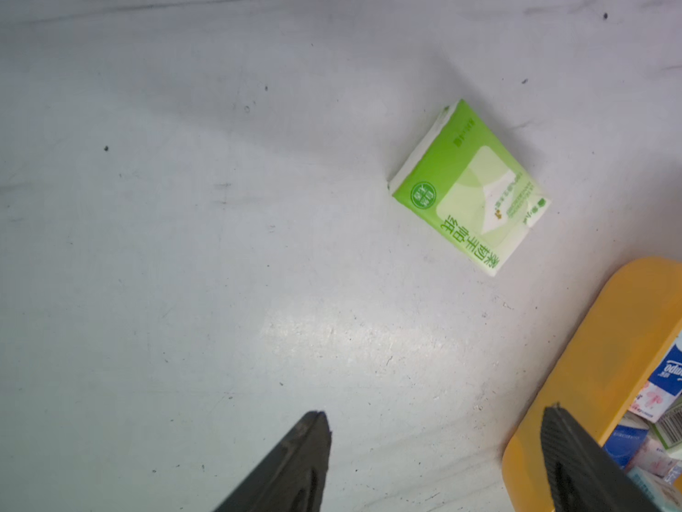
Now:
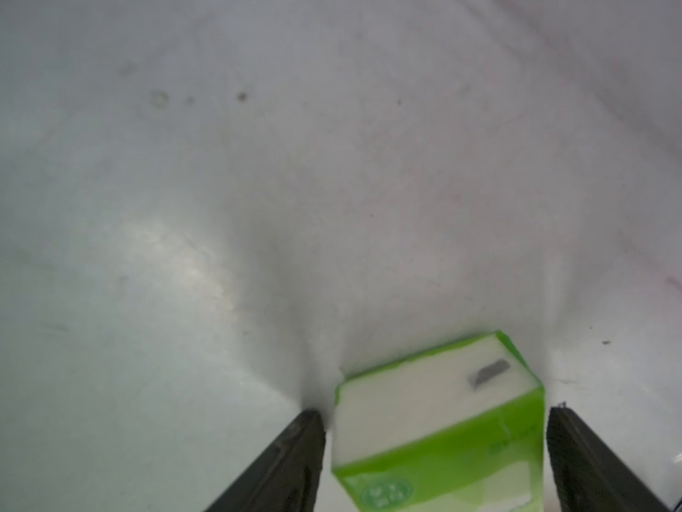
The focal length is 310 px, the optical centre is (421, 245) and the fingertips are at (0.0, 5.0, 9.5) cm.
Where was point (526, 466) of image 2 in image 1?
[489, 149]
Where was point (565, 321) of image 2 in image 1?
[484, 85]
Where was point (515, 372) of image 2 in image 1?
[451, 105]
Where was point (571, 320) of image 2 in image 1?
[486, 82]
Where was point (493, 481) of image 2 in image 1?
[476, 166]
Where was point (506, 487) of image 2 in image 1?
[489, 169]
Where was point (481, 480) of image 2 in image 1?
[467, 166]
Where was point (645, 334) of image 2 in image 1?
[549, 56]
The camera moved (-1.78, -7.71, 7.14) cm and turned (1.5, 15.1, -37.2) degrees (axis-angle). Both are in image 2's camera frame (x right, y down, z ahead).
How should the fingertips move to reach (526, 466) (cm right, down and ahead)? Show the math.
In image 1: (489, 149)
Lens distortion: small, but non-square pixels can throw off triangulation
Depth by eye ≈ 7.9 cm
Right of the camera ≈ 2.6 cm
Down from the camera ≈ 5.3 cm
Offset = (right, down, depth) − fingertips = (2.6, 5.3, 7.9) − (0.0, 5.0, 9.5) = (2.6, 0.3, -1.6) cm
Between the fingers? maybe
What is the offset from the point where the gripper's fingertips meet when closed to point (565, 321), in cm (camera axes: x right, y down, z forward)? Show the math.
In image 1: (484, 85)
Lens distortion: small, but non-square pixels can throw off triangulation
Depth by eye ≈ 10.3 cm
Right of the camera = (x − centre x) × depth ÷ focal length = (565 − 421) × 10.3 ÷ 310 = 4.8 cm
Down from the camera = (y − centre y) × depth ÷ focal length = (321 − 245) × 10.3 ÷ 310 = 2.5 cm
Offset = (right, down, depth) − fingertips = (4.8, 2.5, 10.3) − (0.0, 5.0, 9.5) = (4.8, -2.5, 0.8) cm
Between the fingers? no
